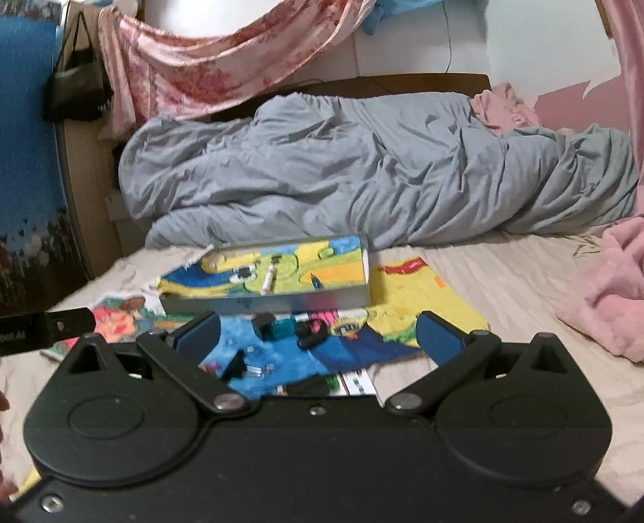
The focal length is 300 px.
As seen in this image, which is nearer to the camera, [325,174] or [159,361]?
[159,361]

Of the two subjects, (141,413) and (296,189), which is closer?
(141,413)

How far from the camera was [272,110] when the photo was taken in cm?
73.1

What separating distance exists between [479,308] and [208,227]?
642 millimetres

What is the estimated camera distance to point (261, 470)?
3.8 cm

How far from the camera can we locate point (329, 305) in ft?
1.334

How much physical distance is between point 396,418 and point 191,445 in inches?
1.57

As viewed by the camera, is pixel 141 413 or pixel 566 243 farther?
pixel 566 243

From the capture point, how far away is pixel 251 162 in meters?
0.687

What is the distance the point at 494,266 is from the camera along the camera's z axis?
473 millimetres

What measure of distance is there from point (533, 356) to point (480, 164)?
59.9 centimetres

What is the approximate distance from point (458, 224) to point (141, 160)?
0.859 meters

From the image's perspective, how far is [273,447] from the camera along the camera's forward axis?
43 mm

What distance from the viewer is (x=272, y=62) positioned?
0.878 m

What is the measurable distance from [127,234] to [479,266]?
126.2 centimetres

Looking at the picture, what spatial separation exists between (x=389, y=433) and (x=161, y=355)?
2.43 inches

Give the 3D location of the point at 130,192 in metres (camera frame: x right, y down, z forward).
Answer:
(-0.564, -0.162, 0.743)

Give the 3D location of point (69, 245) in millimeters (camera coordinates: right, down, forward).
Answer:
(-920, -7, 801)

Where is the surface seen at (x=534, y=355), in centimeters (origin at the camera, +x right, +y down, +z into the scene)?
(6.2, 3.1, 6.6)

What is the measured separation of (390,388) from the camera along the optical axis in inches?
10.59

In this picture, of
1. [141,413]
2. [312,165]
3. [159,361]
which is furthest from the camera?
[312,165]

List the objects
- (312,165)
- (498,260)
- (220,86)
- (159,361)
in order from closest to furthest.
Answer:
(159,361)
(498,260)
(312,165)
(220,86)

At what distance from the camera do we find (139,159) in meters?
0.744
